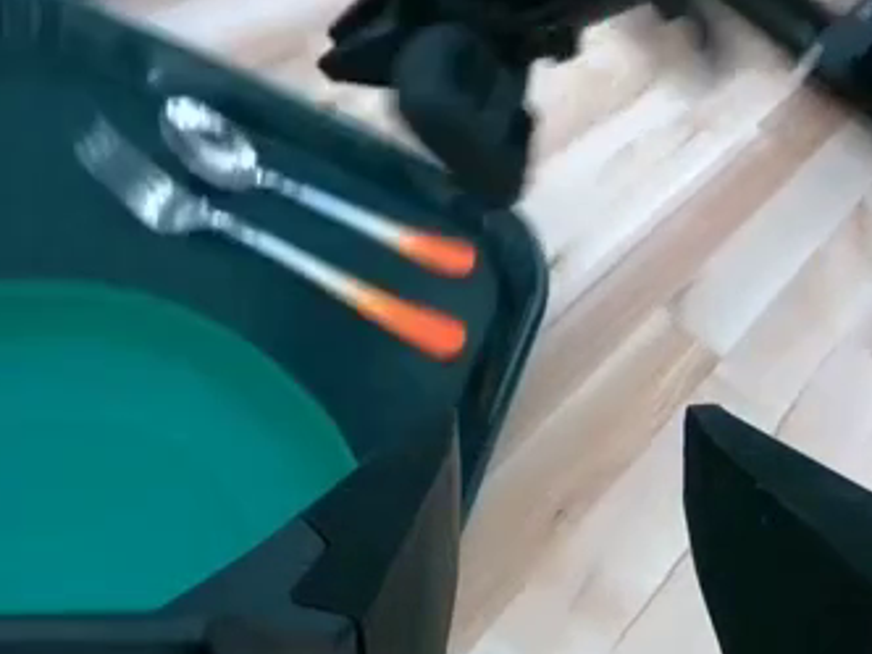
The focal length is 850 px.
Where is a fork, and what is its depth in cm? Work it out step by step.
Pixel: (177, 214)
Edge pixels: (77, 148), (453, 358)
Apparent size = √((453 − 77)² + (358 − 148)²) = 431 px
Real size ≈ 21.2 cm
Distance from the camera = focal length × real size ÷ apparent size = 850 × 21.2 ÷ 431 = 41.8 cm
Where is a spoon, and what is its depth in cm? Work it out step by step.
Pixel: (206, 140)
Edge pixels: (164, 121), (460, 277)
Apparent size = √((460 − 164)² + (277 − 121)²) = 335 px
Real size ≈ 17.0 cm
Distance from the camera = focal length × real size ÷ apparent size = 850 × 17.0 ÷ 335 = 43.1 cm
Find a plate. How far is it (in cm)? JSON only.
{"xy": [1, 447], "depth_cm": 31.3}
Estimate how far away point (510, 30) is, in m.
0.27
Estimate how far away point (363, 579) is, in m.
0.06
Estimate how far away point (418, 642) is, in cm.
7.7
